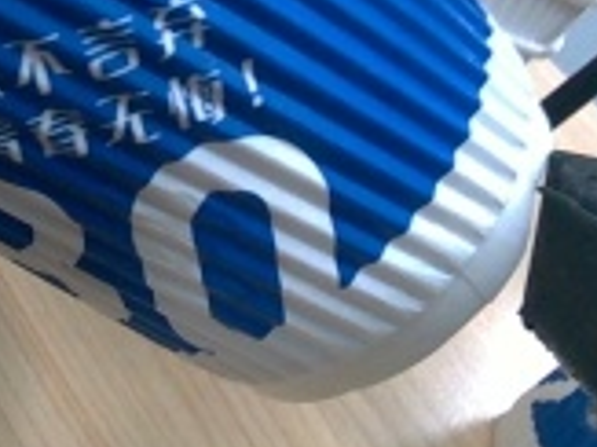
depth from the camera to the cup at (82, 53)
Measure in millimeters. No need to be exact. ~64 millimetres
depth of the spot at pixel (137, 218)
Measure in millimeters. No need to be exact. ~76 millimetres
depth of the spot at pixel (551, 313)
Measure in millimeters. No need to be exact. ~94 millimetres
